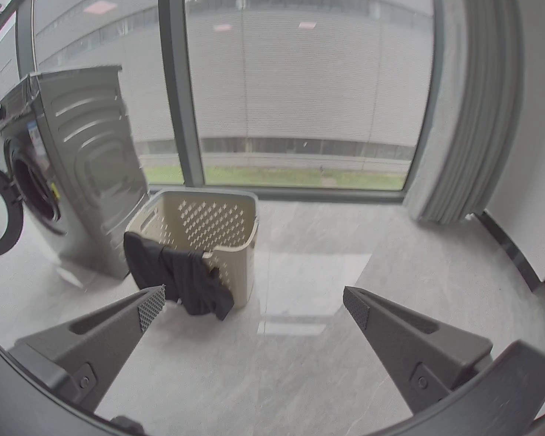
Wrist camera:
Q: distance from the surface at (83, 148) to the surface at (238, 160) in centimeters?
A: 83.6 centimetres.
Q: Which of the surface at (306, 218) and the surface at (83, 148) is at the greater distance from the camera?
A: The surface at (306, 218).
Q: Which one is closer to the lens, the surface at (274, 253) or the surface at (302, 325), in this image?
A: The surface at (302, 325).
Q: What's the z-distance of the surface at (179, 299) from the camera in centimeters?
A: 55.5 centimetres.
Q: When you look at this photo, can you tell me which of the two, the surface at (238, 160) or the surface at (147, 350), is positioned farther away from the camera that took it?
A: The surface at (238, 160).
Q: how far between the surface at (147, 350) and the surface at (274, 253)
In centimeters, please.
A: 63.8 centimetres.
